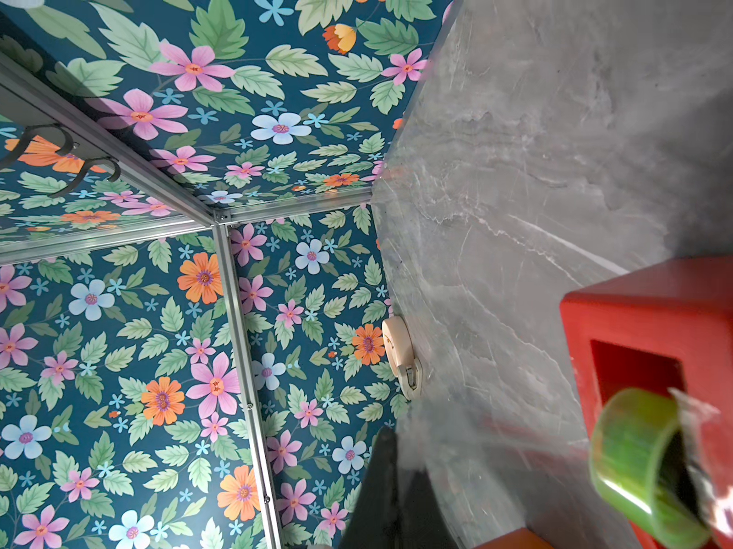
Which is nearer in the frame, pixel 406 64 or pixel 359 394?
pixel 406 64

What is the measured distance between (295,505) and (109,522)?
42.0 centimetres

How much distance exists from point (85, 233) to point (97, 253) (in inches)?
2.09

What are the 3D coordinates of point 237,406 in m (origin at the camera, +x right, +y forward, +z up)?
(-0.329, 0.829, -0.317)

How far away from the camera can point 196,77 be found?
0.36m

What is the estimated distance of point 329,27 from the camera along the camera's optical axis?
31.4cm

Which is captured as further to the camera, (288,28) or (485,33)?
(288,28)

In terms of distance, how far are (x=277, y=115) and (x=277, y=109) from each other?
0.02 metres

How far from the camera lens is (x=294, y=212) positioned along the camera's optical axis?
850mm

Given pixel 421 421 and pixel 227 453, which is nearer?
pixel 421 421

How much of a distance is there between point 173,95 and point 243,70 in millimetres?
94

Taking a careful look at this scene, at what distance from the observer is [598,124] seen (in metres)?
0.16

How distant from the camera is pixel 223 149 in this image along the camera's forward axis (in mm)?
519

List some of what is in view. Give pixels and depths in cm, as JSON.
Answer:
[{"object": "stretched tape strip", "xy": [530, 439], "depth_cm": 28.2}]

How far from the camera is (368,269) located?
0.89 m

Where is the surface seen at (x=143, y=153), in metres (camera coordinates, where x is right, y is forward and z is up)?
(-0.335, 0.486, 0.171)

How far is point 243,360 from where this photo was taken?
0.81m

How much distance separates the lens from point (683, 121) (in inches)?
4.76
